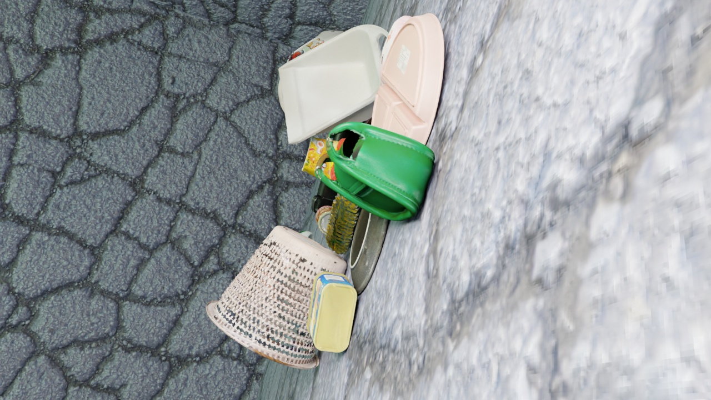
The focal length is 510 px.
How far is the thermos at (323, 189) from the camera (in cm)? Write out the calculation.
Edges: (348, 135), (313, 212)
True size parallel to the image plane ~ 22.4 cm
Size in pixels = sqrt((348 - 313)**2 + (212 - 135)**2) = 85 px
Distance from the camera = focal length * true size / size in pixels = 510 * 22.4 / 85 = 134.4 cm
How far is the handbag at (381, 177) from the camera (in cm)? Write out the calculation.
Edges: (325, 148), (427, 187)
True size parallel to the image plane ~ 11.9 cm
Size in pixels = sqrt((427 - 325)**2 + (187 - 148)**2) = 109 px
Distance from the camera = focal length * true size / size in pixels = 510 * 11.9 / 109 = 55.7 cm
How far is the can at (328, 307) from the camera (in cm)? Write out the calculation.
Edges: (337, 273), (325, 351)
True size parallel to the image plane ~ 11.6 cm
Size in pixels = sqrt((337 - 325)**2 + (351 - 273)**2) = 79 px
Distance from the camera = focal length * true size / size in pixels = 510 * 11.6 / 79 = 74.9 cm
